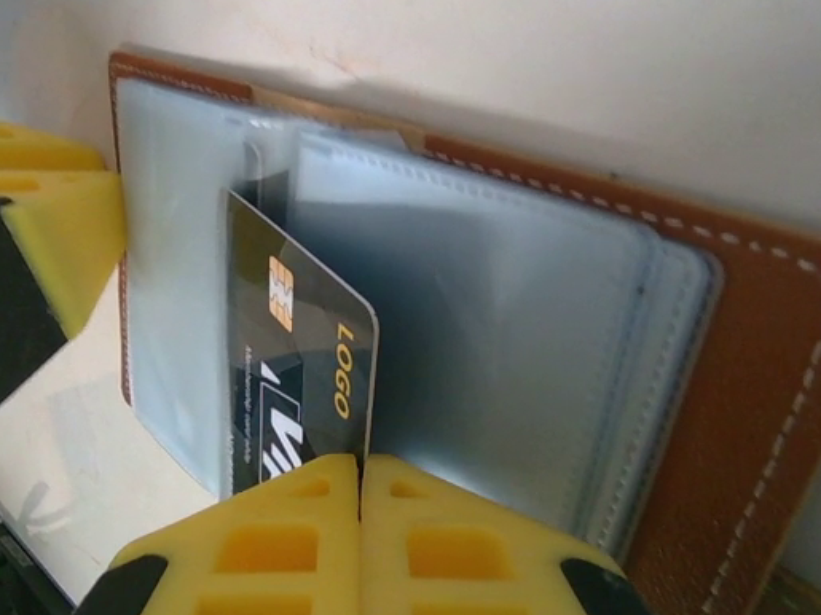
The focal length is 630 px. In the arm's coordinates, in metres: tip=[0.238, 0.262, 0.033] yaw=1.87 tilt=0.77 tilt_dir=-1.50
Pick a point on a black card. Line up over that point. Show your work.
Black card: pixel (302, 359)
Going straight down, the gripper lands at: (425, 444)
Offset right in the picture ≈ -0.020 m
Offset up in the picture ≈ 0.013 m
Picture right, in the arm's axes = (cos(yaw), sin(yaw)) = (cos(1.87), sin(1.87)) = (-0.295, 0.956)
Picture up, in the arm's axes = (-sin(yaw), cos(yaw)) = (-0.956, -0.295)
Move = offset right × picture right + offset up × picture up = -0.020 × (-0.295, 0.956) + 0.013 × (-0.956, -0.295) = (-0.007, -0.023) m
Target = tip + move = (0.238, 0.262) + (-0.007, -0.023) = (0.231, 0.239) m
Distance to move = √((-0.007)² + (-0.023)²) = 0.024 m
Lined up before the move (within 0.02 m)? 0.024 ≥ 0.02, so no
